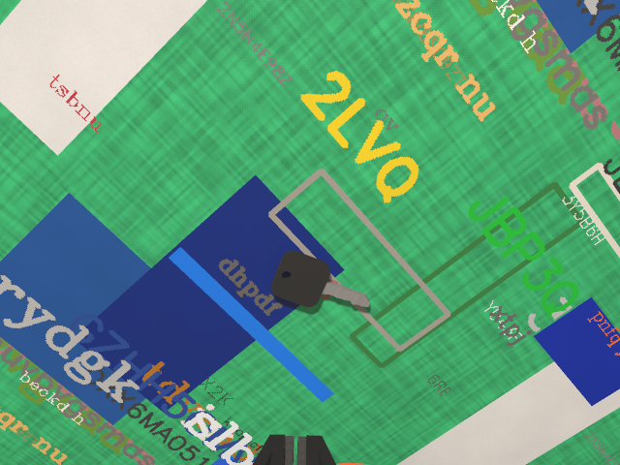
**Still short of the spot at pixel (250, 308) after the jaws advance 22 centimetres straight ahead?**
no

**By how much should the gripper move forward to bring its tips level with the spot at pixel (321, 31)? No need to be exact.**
9 centimetres

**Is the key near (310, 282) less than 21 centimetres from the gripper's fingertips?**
yes

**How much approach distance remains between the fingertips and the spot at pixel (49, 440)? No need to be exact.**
10 centimetres

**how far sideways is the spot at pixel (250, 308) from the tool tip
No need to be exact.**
left: 2 centimetres

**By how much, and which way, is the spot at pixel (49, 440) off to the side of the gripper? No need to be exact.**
left: 12 centimetres

